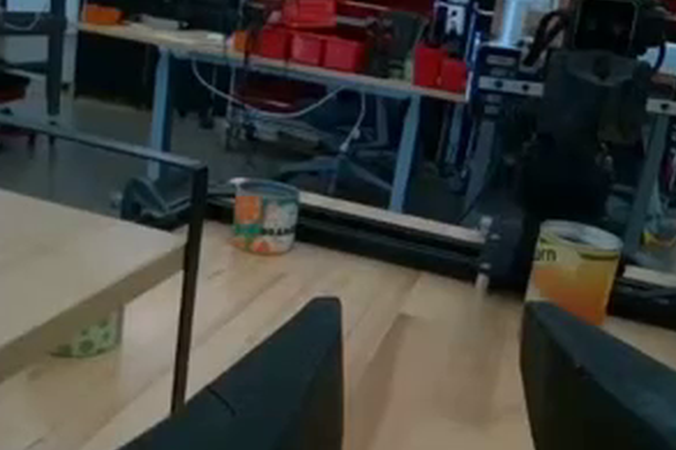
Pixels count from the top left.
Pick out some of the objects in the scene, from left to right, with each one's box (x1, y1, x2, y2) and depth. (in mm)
pink and teal can: [231, 178, 300, 256], 723 mm
red plastic bin: [235, 76, 314, 113], 3928 mm
red plastic bin: [251, 28, 291, 60], 3458 mm
red plastic bin: [288, 32, 323, 67], 3406 mm
red plastic bin: [321, 37, 367, 74], 3361 mm
red plastic bin: [413, 42, 448, 88], 3184 mm

